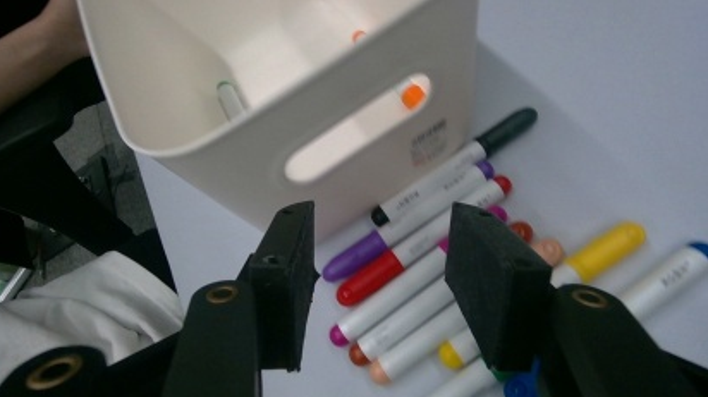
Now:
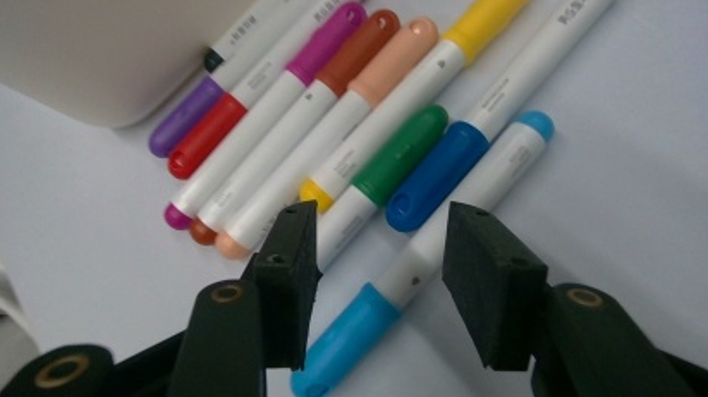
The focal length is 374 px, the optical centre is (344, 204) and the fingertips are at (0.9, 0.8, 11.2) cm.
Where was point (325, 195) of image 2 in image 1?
[459, 358]
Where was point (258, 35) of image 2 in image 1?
[419, 209]
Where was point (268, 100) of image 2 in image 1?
[422, 267]
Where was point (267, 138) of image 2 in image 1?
[418, 298]
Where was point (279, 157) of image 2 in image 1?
[425, 316]
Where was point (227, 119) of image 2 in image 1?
[388, 271]
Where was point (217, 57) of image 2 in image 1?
[383, 215]
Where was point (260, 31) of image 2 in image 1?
[421, 206]
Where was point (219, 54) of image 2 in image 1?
[386, 214]
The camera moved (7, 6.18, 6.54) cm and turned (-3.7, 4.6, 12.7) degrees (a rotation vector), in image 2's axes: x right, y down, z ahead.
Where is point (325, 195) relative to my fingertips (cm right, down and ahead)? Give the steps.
In image 1: (459, 358)
Lens distortion: small
Corrected for the turn = (459, 358) rotated by (3.7, -4.6, -12.7) degrees = (452, 303)
Disparity in x = 452 - 325 = 127 px
Pixels from centre = 452 - 344 = 108 px
Depth = (focal length · move right - pixels from centre · move ahead) / disparity = (374 · 7 - 108 · 6.54) / 127 = (2618 - 706.32) / 127 = 1911.68 / 127 = 15.1 cm
Right of the camera = (x - centre x) · depth / focal length = (325 - 344) · 15.1 / 374 = -0.8 cm
Down from the camera = (y - centre y) · depth / focal length = (195 - 204) · 15.1 / 374 = -0.4 cm
From the fingertips = (right, down, depth) - fingertips = (-0.8, -0.4, 15.1) - (0.9, 0.8, 11.2) = (-1.7, -1.2, 3.9) cm
Would closing now pinch that exact spot? no
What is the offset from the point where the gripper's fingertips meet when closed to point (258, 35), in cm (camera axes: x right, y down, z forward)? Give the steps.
In image 1: (419, 209)
Lens distortion: small
Corrected for the turn = (419, 209) rotated by (3.7, -4.6, -12.7) degrees = (385, 172)
Disparity in y = 172 - 35 = 137 px
Pixels from centre = 172 - 204 = -32 px
Depth = (focal length · move down - pixels from centre · move ahead) / disparity = (374 · 6.18 - (-32) · 6.54) / 137 = (2311.32 - (-209.28)) / 137 = 2520.6 / 137 = 18.4 cm
Right of the camera = (x - centre x) · depth / focal length = (258 - 344) · 18.4 / 374 = -4.2 cm
Down from the camera = (y - centre y) · depth / focal length = (35 - 204) · 18.4 / 374 = -8.3 cm
From the fingertips = (right, down, depth) - fingertips = (-4.2, -8.3, 18.4) - (0.9, 0.8, 11.2) = (-5.1, -9.1, 7.2) cm
Would closing now pinch that exact spot? no
